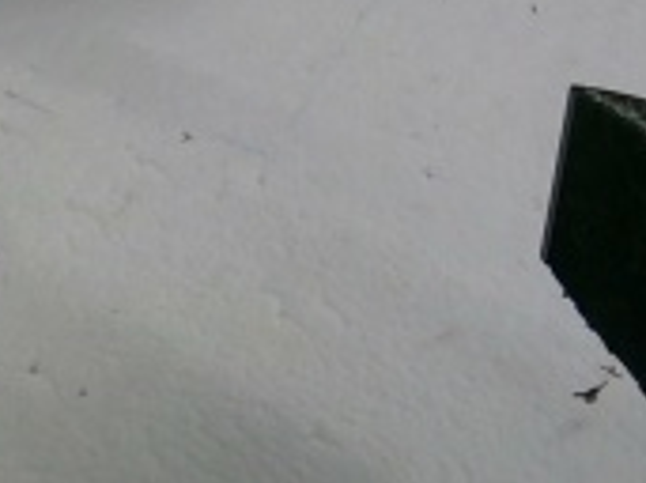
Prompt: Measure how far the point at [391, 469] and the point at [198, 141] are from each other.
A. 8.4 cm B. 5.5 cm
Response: A

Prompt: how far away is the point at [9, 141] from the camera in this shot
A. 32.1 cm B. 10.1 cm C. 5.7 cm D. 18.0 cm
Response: D

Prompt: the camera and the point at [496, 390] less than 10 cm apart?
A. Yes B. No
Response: B

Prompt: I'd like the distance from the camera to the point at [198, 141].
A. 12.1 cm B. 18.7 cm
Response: B

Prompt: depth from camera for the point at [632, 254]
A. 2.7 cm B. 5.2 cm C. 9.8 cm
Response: C

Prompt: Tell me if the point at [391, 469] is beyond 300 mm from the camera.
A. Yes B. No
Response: B

